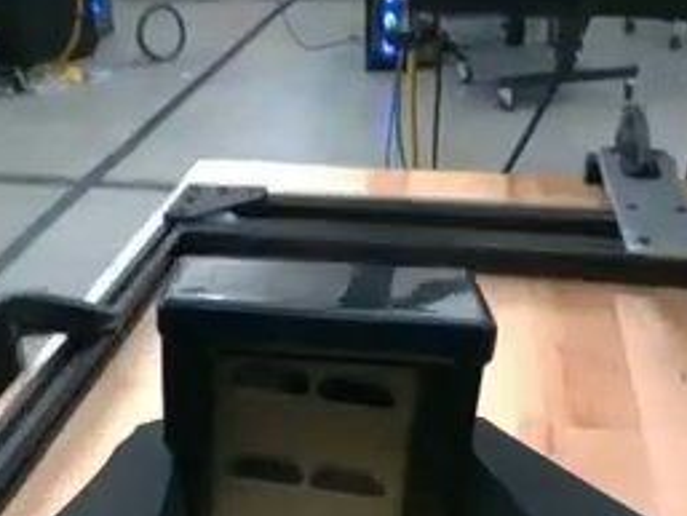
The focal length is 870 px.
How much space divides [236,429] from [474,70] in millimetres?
3932

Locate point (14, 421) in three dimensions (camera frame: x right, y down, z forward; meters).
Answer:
(-0.153, 0.076, 0.386)

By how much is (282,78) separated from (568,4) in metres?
3.335

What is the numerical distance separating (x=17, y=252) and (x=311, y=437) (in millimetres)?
2613

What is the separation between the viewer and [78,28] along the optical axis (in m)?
4.125

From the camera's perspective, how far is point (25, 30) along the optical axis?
12.881 feet

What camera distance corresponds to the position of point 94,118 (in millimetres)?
3606

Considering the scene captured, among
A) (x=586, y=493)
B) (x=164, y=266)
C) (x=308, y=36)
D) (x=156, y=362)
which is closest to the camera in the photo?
(x=586, y=493)

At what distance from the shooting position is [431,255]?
55.7 centimetres

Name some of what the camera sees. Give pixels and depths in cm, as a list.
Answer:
- grey display (319, 514): 9.0 cm

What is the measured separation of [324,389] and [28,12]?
4.237 m

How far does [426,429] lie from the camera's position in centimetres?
8.8

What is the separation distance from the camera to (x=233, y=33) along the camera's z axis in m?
4.863

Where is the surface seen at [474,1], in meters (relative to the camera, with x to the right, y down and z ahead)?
(0.124, -0.250, 0.877)

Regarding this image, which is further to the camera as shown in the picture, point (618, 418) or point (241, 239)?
point (241, 239)

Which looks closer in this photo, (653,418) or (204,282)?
(204,282)

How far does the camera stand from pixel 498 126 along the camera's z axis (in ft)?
11.112

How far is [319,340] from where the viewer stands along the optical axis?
83 millimetres
